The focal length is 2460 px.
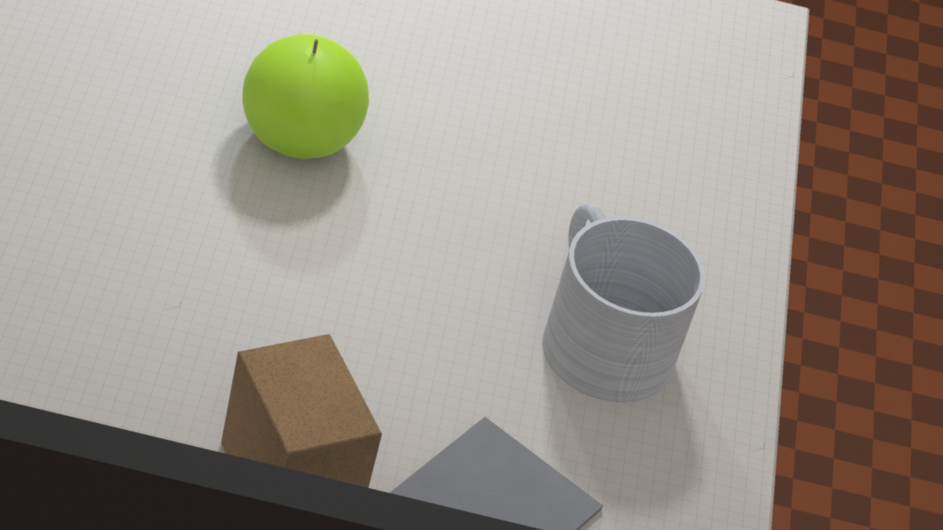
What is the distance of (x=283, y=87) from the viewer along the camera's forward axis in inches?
62.23

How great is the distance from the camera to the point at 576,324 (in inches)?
59.19

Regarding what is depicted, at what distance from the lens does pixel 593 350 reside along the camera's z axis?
150.5 centimetres

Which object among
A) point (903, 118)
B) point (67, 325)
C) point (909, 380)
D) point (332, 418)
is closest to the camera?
point (332, 418)

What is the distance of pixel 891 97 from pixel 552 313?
1371mm

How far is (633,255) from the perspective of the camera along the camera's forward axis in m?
1.556

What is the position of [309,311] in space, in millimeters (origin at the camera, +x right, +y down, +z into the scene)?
(-102, 29, 1536)

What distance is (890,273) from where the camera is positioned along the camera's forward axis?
2.601 metres

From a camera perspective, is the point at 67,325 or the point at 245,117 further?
the point at 245,117

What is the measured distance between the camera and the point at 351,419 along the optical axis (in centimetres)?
136.9

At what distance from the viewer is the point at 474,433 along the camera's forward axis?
1.485m

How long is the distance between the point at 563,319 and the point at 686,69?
13.12 inches

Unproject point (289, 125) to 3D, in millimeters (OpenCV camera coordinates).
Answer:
(-118, -90, 1585)

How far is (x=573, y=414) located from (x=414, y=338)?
0.363ft

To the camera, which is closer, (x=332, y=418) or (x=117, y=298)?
(x=332, y=418)

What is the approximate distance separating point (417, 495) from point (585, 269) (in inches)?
8.02

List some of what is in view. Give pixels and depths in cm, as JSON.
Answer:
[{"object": "box", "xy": [301, 411], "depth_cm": 136.6}, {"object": "tile", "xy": [500, 482], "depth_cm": 146.1}]

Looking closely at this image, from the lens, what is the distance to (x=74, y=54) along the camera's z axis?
166.4cm
